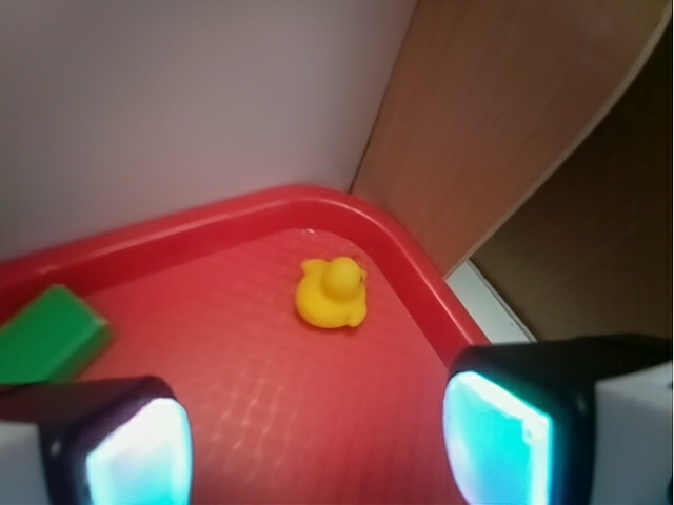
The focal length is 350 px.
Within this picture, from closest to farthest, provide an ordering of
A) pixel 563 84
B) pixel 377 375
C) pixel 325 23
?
pixel 563 84
pixel 325 23
pixel 377 375

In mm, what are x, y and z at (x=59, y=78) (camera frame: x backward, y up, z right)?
(-102, 57, -83)

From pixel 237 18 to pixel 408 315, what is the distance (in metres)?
0.142

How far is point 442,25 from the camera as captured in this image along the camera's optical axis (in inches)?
4.89

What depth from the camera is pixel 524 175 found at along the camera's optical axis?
0.386ft

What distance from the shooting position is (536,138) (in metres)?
0.110

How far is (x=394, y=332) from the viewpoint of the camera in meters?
0.164

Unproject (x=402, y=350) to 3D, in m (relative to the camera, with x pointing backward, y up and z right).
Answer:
(-0.160, -0.043, 0.038)

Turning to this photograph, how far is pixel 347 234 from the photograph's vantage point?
0.619ft

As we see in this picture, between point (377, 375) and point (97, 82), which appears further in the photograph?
point (377, 375)

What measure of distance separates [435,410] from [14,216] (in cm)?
19.1

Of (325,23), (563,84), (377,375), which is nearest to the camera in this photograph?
(563,84)

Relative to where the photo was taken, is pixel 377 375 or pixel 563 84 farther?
pixel 377 375

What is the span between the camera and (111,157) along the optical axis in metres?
0.131

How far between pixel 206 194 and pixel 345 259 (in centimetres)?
7.5

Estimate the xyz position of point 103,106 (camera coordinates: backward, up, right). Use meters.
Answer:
(-0.116, 0.053, -0.075)

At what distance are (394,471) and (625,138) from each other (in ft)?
0.511

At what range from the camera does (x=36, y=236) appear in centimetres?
14.0

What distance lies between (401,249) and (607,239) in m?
0.087

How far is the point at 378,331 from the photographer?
163mm

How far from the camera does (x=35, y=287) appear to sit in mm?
141

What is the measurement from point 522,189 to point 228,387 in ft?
0.445
